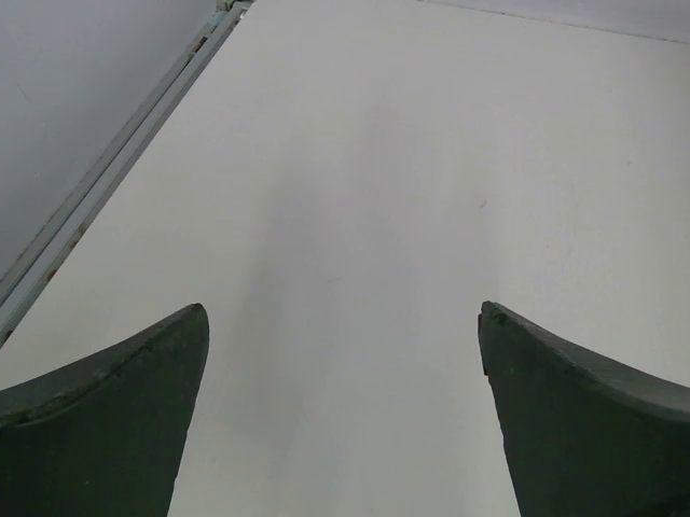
Depth to pixel (253, 137), please. Give it in centimetres. A rough figure will do. Just the number.
35
Distance of pixel (88, 266) from camera < 22 centimetres? (yes/no)
No.
the camera and pixel (298, 33) more than 90 centimetres apart? (yes/no)
No.
What is the Euclidean distance between pixel (298, 33) and pixel (253, 137) in centimetres? A rough figure will do. Just the number.
14
I'd like to know which is nearer the camera: pixel (110, 422) or pixel (464, 266).
pixel (110, 422)
